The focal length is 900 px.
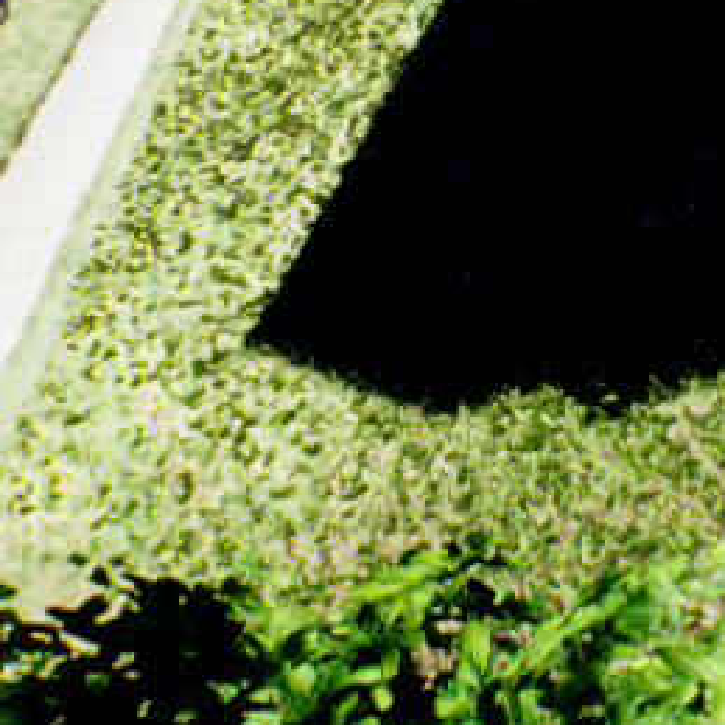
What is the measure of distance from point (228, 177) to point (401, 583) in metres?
6.49

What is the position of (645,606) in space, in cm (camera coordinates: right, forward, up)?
(64, 207, -53)

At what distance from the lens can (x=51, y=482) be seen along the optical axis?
6777 millimetres

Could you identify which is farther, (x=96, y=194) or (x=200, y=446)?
(x=96, y=194)

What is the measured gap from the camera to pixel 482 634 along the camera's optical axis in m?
1.89

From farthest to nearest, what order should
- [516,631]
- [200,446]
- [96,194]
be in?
1. [96,194]
2. [200,446]
3. [516,631]

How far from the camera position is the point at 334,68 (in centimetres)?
836

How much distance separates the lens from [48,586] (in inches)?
251

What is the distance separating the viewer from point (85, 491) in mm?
6708

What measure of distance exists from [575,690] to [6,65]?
10.7 metres

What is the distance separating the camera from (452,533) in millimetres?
5132

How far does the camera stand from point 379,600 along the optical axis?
225cm

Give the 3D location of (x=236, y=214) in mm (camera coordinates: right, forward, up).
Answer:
(-1042, 7742, 1300)

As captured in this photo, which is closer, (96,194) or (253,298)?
(253,298)

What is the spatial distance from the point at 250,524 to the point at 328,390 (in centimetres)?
95

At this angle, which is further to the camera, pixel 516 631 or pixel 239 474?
pixel 239 474

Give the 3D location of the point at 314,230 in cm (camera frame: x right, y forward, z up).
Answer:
(-35, 712, 107)

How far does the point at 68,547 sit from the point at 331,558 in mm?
1928

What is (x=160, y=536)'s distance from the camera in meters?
6.21

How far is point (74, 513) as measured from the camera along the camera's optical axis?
6594 millimetres

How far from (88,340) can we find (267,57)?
346 centimetres

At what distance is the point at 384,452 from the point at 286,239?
2.30m

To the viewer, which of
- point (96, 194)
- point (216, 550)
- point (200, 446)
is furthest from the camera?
point (96, 194)
